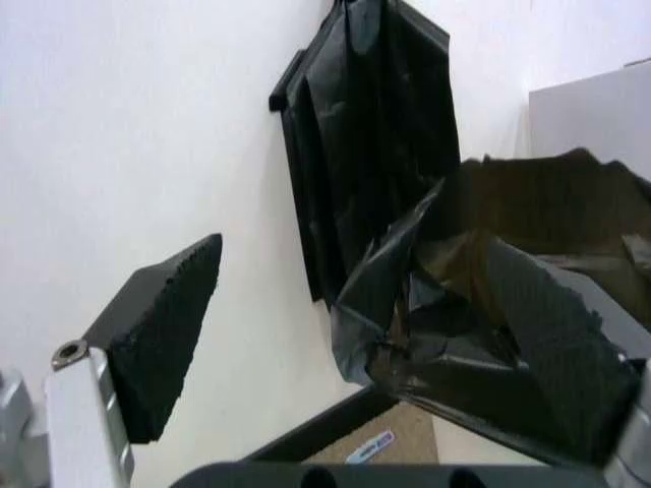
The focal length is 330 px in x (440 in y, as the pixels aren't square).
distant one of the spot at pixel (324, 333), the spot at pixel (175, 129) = the spot at pixel (324, 333)
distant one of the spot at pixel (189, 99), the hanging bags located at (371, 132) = the hanging bags located at (371, 132)
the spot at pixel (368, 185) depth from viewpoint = 54.0 cm
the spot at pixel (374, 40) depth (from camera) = 51.8 cm
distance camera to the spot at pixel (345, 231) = 50.9 cm
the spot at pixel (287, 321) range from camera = 55.1 cm
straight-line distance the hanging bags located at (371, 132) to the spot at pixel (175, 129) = 29.9 cm
